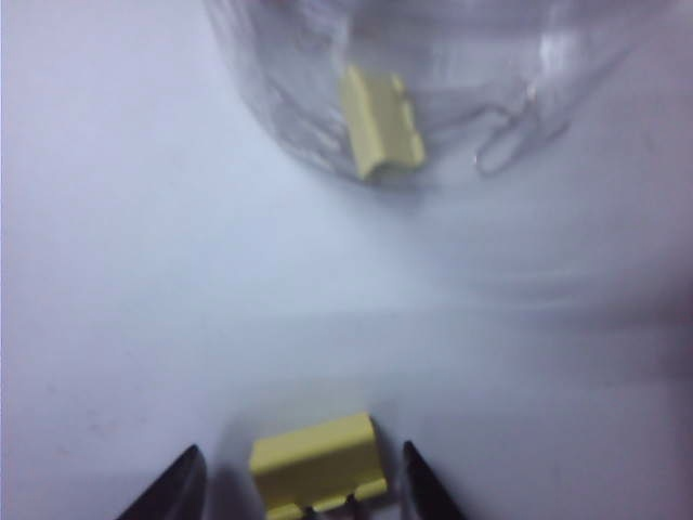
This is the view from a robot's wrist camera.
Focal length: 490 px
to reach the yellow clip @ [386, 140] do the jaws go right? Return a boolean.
true
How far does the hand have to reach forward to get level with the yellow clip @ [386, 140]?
Around 5.1cm forward.
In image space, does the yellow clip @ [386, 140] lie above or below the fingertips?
In the camera image, the yellow clip @ [386, 140] is above the fingertips.
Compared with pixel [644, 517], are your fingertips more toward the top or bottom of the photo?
The fingertips are nearer the top of the photo than pixel [644, 517].
